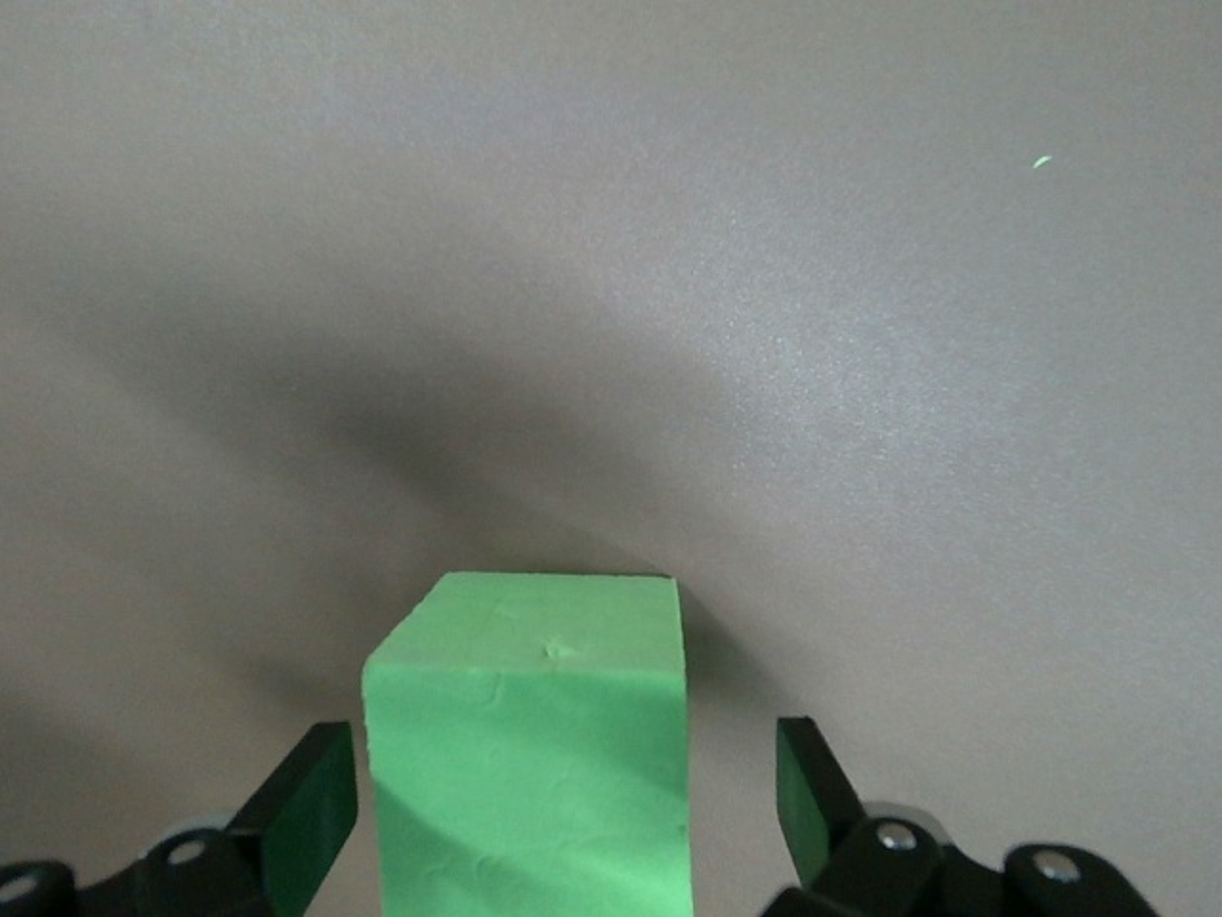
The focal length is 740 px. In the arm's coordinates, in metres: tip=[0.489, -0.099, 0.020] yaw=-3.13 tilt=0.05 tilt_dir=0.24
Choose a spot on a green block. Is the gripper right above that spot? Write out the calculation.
Green block: at (527, 696)
Spot straight below the gripper: (567, 730)
Offset right in the image ~ -0.003 m
Offset up in the image ~ 0.024 m
Image right, in the arm's axes = (cos(yaw), sin(yaw)) = (cos(-3.13), sin(-3.13)) = (-1.000, -0.012)
Image up, in the arm's axes = (-sin(yaw), cos(yaw)) = (0.012, -1.000)
Move = offset right * image right + offset up * image up = -0.003 * (-1.000, -0.012) + 0.024 * (0.012, -1.000) = (0.003, -0.024) m
Goal = tip + move = (0.489, -0.099) + (0.003, -0.024) = (0.492, -0.123) m
Length of the move = sqrt(0.003**2 + (-0.024)**2) = 0.024 m
Lined up (within 0.02 m)? 0.024 >= 0.02, so no
